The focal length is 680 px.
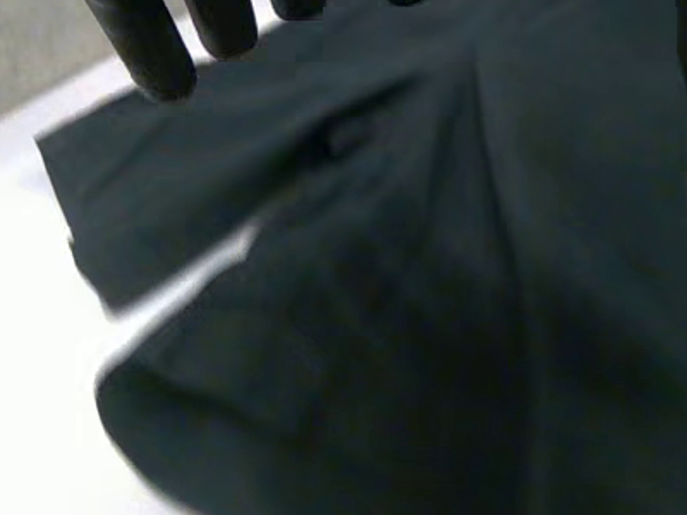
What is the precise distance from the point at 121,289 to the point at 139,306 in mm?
24

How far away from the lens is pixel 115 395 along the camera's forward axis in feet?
0.874

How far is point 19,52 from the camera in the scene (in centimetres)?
70.7

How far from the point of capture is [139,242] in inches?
13.93

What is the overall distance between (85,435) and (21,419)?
0.135 feet

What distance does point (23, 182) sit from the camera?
0.525 metres

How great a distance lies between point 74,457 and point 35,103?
55.5cm

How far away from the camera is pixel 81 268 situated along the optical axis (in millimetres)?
365

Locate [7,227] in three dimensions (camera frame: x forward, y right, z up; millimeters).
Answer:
(464, -220, 21)

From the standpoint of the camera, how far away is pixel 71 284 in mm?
364

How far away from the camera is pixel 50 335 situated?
1.088 ft

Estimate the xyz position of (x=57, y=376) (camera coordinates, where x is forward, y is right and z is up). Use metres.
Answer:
(0.303, -0.121, -0.050)

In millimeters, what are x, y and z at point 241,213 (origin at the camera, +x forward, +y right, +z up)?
(346, -51, 23)

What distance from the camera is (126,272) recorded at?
345 millimetres

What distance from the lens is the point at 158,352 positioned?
0.274m

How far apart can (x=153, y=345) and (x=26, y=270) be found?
0.162 metres
